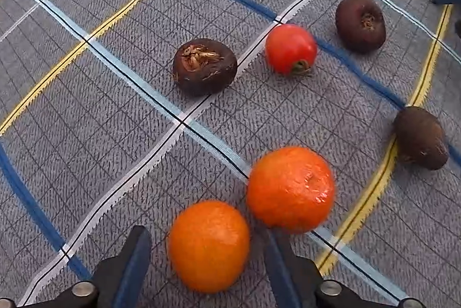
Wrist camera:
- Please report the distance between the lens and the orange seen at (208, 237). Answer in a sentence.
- The picture puts the orange seen at (208, 237) at a depth of 11.3 cm.
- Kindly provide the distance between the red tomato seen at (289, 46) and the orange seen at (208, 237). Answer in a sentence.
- As the crow flies, the red tomato seen at (289, 46) to the orange seen at (208, 237) is 11.0 cm.
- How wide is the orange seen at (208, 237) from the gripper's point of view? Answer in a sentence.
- A grasp on the orange seen at (208, 237) requires a jaw opening of about 3.5 cm.
